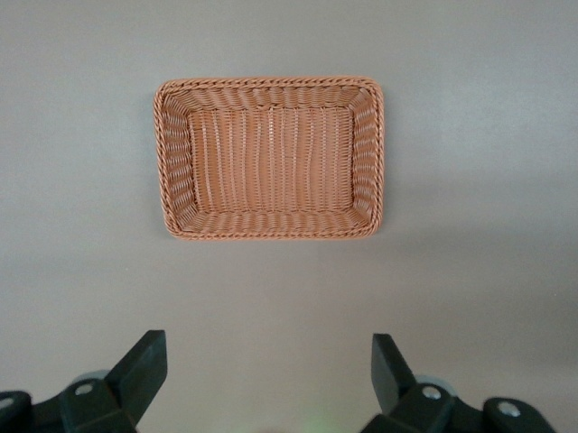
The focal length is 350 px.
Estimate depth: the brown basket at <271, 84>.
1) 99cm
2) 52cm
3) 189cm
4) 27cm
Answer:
2) 52cm
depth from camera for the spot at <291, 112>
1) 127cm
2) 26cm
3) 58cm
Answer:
3) 58cm
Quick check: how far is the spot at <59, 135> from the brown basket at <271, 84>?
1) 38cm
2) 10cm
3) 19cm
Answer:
1) 38cm
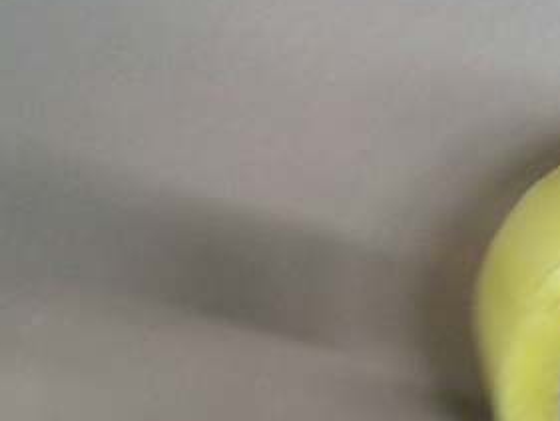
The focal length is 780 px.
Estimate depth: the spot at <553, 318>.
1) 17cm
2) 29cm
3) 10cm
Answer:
1) 17cm
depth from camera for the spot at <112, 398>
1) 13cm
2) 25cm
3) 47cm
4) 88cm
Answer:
2) 25cm
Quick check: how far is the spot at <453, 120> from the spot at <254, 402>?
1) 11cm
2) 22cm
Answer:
1) 11cm
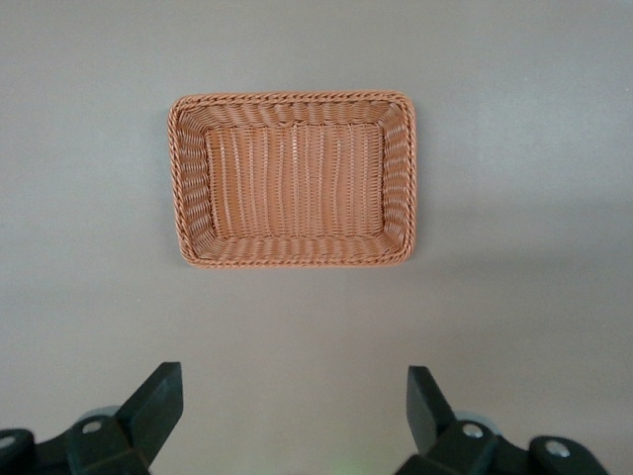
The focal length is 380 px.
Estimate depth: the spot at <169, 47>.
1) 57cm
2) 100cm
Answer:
1) 57cm
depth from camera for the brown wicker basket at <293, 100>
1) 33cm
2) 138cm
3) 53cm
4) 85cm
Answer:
3) 53cm
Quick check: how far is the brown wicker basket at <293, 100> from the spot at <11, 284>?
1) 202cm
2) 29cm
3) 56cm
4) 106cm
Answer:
3) 56cm
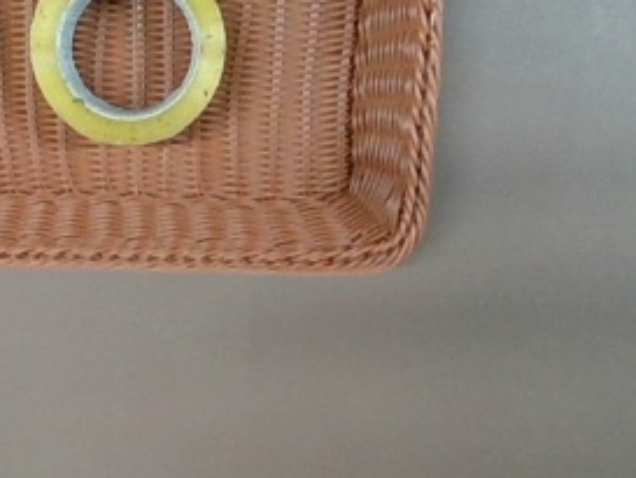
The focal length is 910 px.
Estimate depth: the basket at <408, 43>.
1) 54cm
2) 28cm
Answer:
1) 54cm
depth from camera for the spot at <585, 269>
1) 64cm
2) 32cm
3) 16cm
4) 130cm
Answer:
1) 64cm
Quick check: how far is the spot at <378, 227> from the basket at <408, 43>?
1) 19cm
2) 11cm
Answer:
2) 11cm
